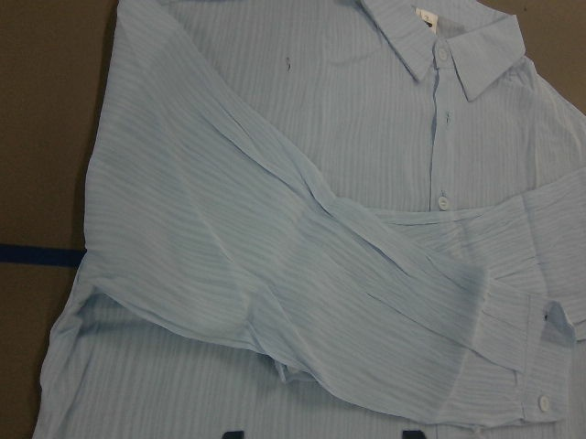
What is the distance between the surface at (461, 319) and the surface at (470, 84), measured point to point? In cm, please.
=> approx. 22.9 cm
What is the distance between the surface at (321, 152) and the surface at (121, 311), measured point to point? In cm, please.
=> approx. 18.2 cm
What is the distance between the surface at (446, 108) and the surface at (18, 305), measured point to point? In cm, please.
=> approx. 36.8 cm
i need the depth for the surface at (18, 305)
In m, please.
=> approx. 0.231 m
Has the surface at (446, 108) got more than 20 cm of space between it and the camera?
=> yep
